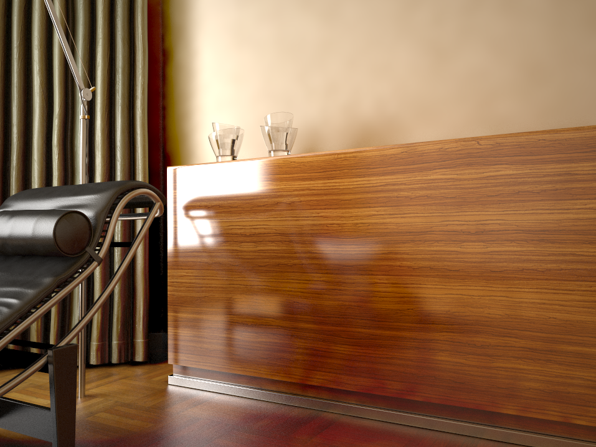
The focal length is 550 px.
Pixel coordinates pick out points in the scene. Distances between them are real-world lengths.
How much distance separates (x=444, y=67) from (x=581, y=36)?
490 mm

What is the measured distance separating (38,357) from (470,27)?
6.09ft

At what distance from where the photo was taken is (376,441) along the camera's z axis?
1.68m

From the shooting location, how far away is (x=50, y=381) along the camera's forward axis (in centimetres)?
145

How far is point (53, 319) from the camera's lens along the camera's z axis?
2592 millimetres

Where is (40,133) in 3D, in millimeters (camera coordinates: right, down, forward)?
(-1227, -429, 2599)

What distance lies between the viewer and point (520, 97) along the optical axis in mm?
1999

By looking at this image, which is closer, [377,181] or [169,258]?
[377,181]

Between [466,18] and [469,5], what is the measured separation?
0.17 ft

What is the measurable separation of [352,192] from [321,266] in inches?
11.0

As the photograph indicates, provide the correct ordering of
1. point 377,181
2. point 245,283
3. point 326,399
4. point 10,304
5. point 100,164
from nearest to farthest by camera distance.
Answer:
point 10,304, point 377,181, point 326,399, point 245,283, point 100,164

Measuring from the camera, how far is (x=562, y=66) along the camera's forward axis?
1.93 metres

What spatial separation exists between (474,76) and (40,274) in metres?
1.65

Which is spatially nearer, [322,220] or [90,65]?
[322,220]

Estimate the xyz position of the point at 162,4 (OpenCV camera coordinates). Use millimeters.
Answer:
(-740, -1194, 2911)

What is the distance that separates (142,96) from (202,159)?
16.8 inches

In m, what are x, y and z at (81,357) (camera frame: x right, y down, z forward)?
(-0.84, 0.52, 2.17)

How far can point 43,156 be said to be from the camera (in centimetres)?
261

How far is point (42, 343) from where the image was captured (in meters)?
1.52

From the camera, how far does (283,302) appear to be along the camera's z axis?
6.62ft

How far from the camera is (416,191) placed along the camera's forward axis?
1.76 metres

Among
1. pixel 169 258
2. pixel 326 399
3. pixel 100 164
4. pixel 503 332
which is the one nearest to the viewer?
pixel 503 332

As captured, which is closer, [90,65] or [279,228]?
[279,228]
